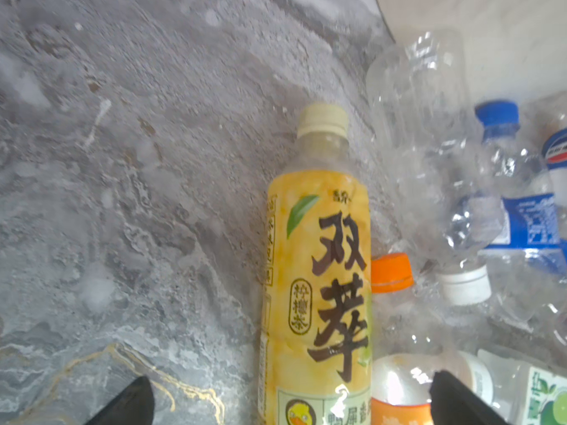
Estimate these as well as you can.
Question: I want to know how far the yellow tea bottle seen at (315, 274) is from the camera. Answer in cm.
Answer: 13.2 centimeters

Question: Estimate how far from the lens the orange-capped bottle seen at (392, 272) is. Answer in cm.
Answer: 16.2 centimeters

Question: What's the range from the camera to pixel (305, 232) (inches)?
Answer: 5.4 inches

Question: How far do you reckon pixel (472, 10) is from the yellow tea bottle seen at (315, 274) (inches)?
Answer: 7.2 inches

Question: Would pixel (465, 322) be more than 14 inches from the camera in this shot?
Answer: No

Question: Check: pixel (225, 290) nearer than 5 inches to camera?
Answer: No

